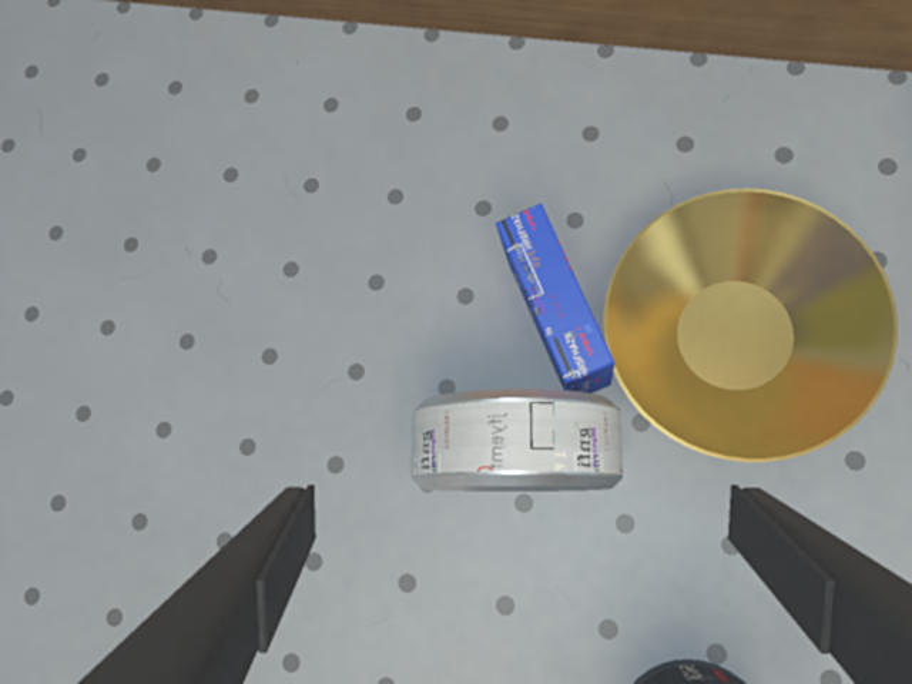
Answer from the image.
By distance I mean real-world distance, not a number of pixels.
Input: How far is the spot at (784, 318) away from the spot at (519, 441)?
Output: approx. 6.0 in
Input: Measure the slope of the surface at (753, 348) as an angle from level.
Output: approx. 0 deg
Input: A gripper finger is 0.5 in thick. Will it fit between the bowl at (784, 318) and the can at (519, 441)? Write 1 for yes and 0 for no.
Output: 0
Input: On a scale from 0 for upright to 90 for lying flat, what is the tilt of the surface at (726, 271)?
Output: approx. 51 deg
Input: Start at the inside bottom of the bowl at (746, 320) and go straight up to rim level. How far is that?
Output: approx. 1.1 in
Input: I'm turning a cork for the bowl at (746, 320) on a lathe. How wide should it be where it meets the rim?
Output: approx. 4.5 in
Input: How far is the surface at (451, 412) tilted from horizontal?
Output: approx. 30 deg
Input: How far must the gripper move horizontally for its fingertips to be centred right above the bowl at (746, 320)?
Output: approx. 4.4 in
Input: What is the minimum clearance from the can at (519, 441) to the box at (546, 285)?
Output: approx. 0.2 in
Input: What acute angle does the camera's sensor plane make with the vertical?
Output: approx. 75 deg
